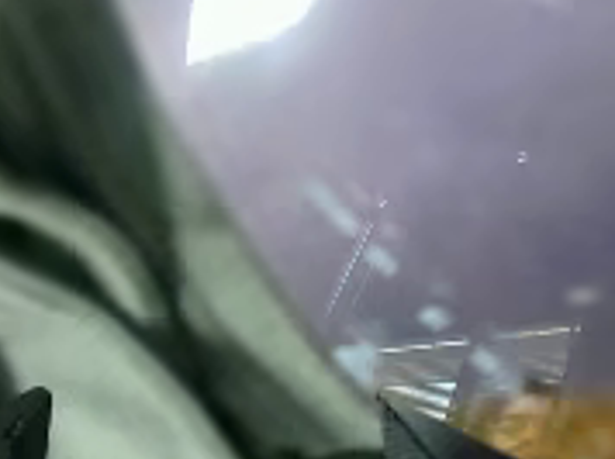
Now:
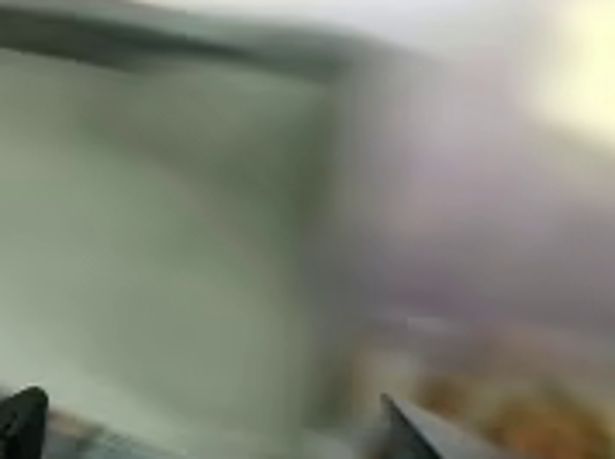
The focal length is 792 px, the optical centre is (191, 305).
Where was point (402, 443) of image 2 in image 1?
on the gripper
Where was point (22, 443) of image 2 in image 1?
on the gripper
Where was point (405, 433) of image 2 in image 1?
on the gripper
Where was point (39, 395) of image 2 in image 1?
on the gripper
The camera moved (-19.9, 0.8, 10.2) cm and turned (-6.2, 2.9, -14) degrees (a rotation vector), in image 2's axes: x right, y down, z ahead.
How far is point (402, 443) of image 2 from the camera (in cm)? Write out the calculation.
In image 1: it moves with the camera, so can't triangulate
Depth ≈ 18.0 cm
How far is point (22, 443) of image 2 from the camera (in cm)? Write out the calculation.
In image 1: it moves with the camera, so can't triangulate
Depth ≈ 17.6 cm
